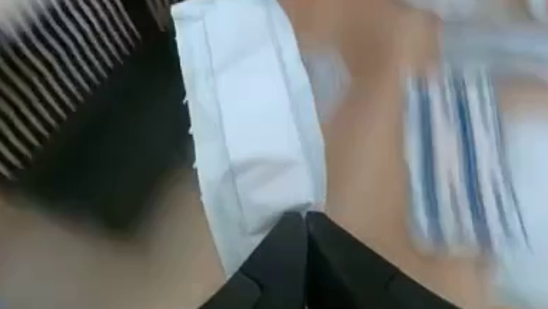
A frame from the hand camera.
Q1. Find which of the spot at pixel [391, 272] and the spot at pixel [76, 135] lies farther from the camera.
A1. The spot at pixel [76, 135]

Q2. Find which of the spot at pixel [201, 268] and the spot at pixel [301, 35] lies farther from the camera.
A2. The spot at pixel [301, 35]

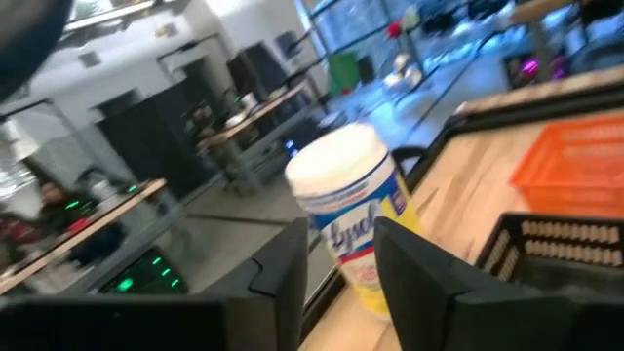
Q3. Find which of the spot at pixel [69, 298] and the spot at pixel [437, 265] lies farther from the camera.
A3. The spot at pixel [437, 265]

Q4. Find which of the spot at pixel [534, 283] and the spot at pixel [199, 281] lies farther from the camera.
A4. The spot at pixel [199, 281]

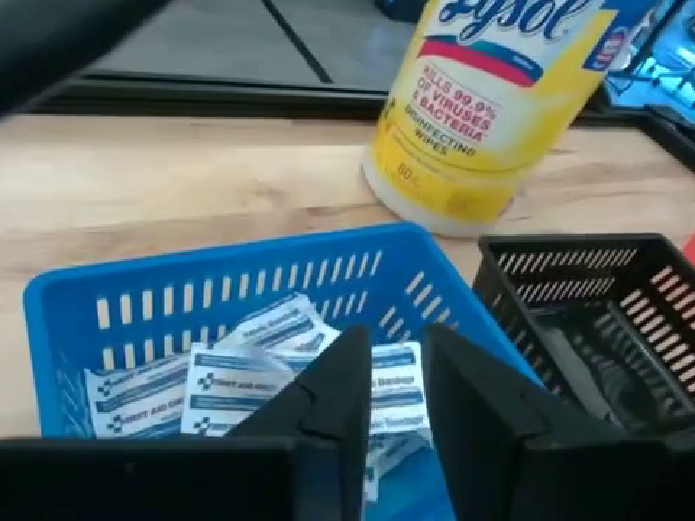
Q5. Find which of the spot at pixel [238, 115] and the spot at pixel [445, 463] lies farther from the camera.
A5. The spot at pixel [238, 115]

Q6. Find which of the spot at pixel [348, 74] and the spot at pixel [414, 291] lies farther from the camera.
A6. The spot at pixel [348, 74]

